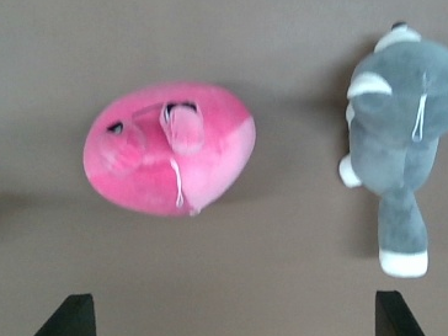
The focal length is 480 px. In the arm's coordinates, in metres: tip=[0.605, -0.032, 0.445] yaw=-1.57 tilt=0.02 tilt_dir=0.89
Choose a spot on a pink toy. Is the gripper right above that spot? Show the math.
Pink toy: at (170, 148)
Going straight down, the gripper lands at: (261, 138)
Gap right in the image ~ -0.082 m
Gap up in the image ~ 0.012 m (measured parallel to the ground, though from here the point appears below the landing spot)
Image right, in the arm's axes = (cos(yaw), sin(yaw)) = (cos(-1.57), sin(-1.57)) = (0.001, -1.000)
Image up, in the arm's axes = (-sin(yaw), cos(yaw)) = (1.000, 0.001)
Move = gap right * image right + gap up * image up = -0.082 * (0.001, -1.000) + 0.012 * (1.000, 0.001) = (0.012, 0.082) m
Goal = tip + move = (0.605, -0.032) + (0.012, 0.082) = (0.617, 0.050) m
Length of the move = sqrt(0.012**2 + 0.082**2) = 0.083 m
Lined up (within 0.02 m)? 0.083 >= 0.02, so no
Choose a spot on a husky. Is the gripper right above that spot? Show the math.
Husky: at (408, 126)
Going straight down, the gripper lands at: (261, 138)
Gap right in the image ~ 0.146 m
Gap up in the image ~ 0.028 m
Image right, in the arm's axes = (cos(yaw), sin(yaw)) = (cos(-1.57), sin(-1.57)) = (0.001, -1.000)
Image up, in the arm's axes = (-sin(yaw), cos(yaw)) = (1.000, 0.001)
Move = gap right * image right + gap up * image up = 0.146 * (0.001, -1.000) + 0.028 * (1.000, 0.001) = (0.028, -0.146) m
Goal = tip + move = (0.605, -0.032) + (0.028, -0.146) = (0.633, -0.178) m
Length of the move = sqrt(0.028**2 + (-0.146)**2) = 0.149 m
Lined up (within 0.02 m)? 0.149 >= 0.02, so no
